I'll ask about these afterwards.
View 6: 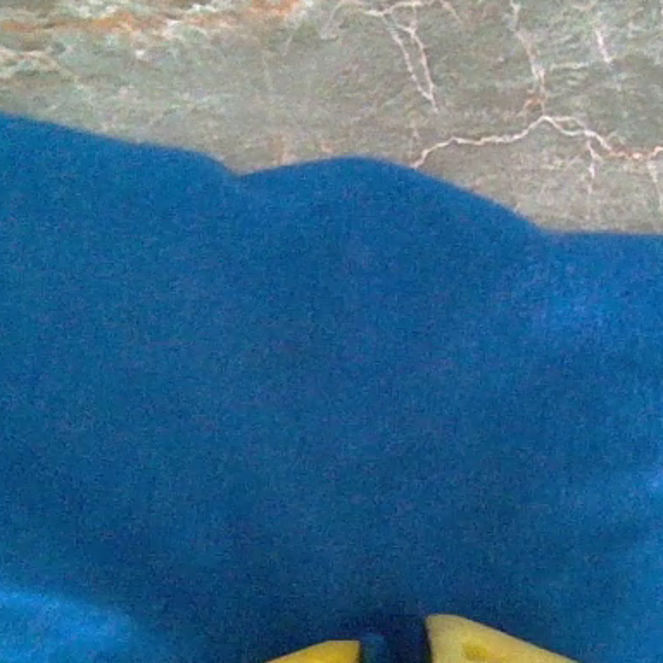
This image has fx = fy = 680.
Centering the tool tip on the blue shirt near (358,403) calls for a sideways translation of 0.005 m to the left.
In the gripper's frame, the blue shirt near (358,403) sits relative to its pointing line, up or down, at 0.029 m up.
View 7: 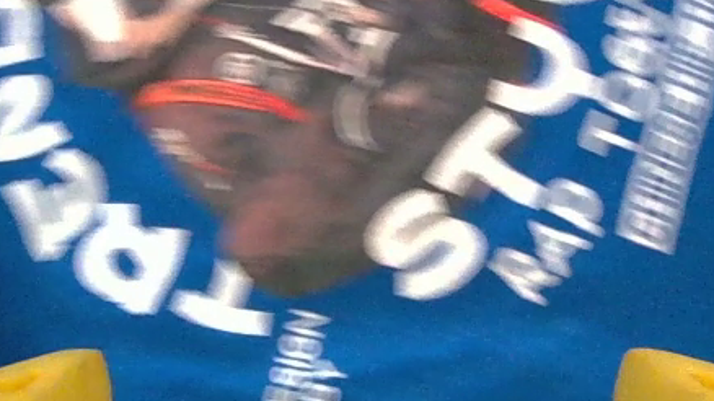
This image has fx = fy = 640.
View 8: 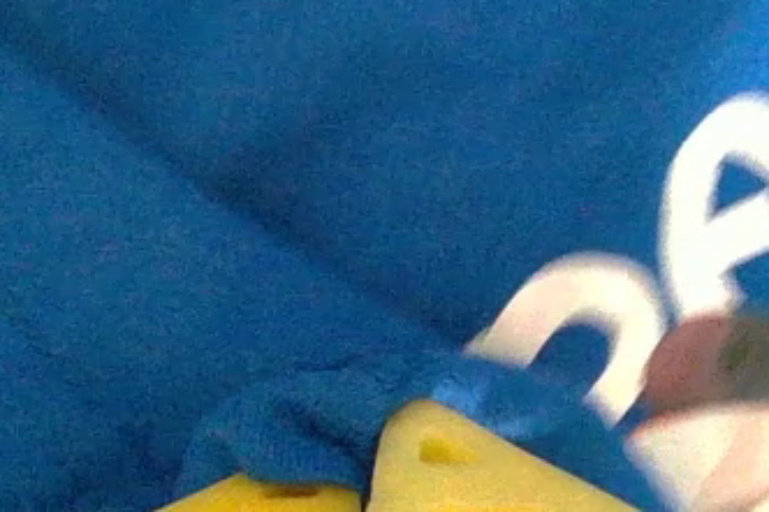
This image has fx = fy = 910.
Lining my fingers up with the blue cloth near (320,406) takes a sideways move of 0.005 m to the left.
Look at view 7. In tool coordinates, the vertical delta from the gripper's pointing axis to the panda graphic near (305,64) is 0.003 m up.
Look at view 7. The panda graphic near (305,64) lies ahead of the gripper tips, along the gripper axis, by 0.130 m.
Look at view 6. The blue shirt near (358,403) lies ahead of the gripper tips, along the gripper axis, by 0.019 m.
